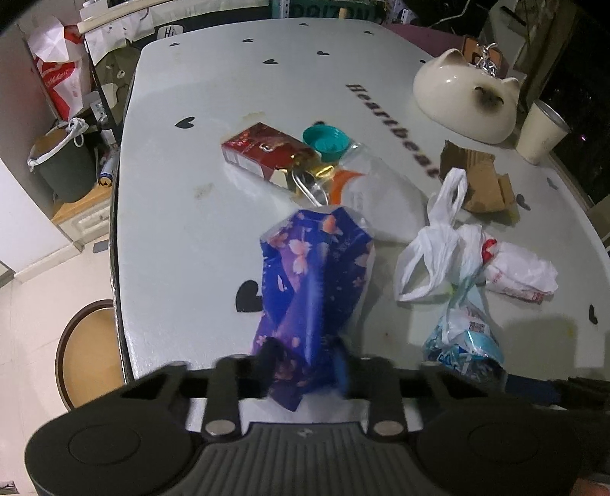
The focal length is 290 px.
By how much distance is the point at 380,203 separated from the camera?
8.61 inches

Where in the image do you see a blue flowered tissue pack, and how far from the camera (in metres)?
(317, 282), 0.136 metres

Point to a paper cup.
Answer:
(541, 134)

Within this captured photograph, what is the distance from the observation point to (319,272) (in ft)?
0.45

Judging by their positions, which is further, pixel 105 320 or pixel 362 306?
pixel 105 320

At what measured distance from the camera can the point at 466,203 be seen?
26.0 cm

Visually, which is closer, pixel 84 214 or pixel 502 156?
pixel 502 156

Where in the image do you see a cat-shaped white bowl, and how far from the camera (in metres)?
[465,95], 0.284 metres

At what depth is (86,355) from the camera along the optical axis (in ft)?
1.49

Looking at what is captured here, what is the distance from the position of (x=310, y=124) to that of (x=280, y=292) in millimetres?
250

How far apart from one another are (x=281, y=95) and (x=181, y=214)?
23.4 centimetres

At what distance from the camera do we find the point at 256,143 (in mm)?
250

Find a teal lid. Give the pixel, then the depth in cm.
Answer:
(324,141), 28.5 cm

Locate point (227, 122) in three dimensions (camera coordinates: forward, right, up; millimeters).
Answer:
(301, -95, 191)

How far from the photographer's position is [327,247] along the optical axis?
0.14 meters

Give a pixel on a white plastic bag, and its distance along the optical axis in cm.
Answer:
[435, 248], 19.4 cm

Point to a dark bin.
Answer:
(65, 164)

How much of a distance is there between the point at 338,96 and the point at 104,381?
28.47 inches

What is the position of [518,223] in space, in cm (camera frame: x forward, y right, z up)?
(27.5, 26.4, 6.8)

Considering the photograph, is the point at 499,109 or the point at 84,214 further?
the point at 84,214

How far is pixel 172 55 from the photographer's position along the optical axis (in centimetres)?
41.0

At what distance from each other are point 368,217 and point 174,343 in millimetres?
177

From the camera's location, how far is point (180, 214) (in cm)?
23.9
